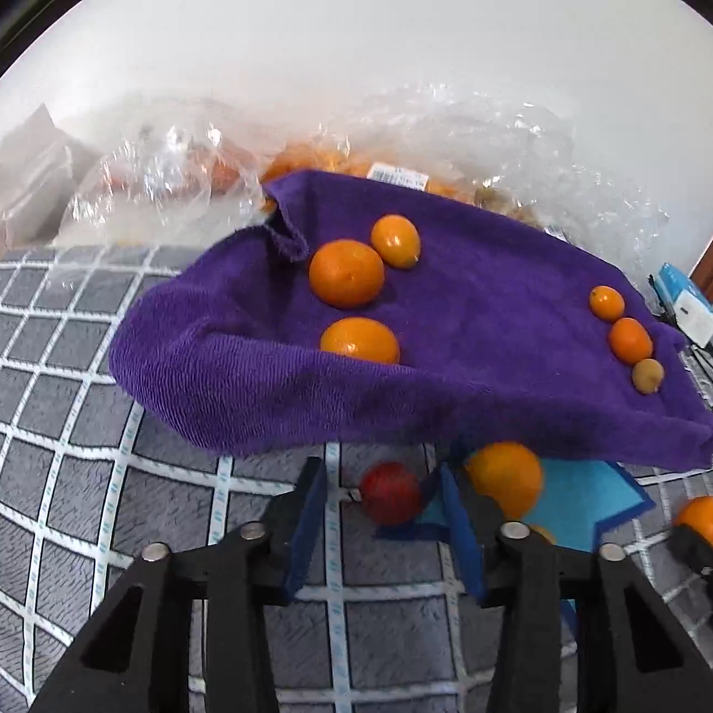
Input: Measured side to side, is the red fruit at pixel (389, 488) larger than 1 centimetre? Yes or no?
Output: Yes.
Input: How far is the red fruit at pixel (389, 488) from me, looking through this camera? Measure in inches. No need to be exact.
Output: 4 inches.
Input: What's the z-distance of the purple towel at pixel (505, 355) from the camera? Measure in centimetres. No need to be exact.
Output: 19 centimetres.
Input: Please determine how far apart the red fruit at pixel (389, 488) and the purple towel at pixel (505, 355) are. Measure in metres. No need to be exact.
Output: 0.12 metres.
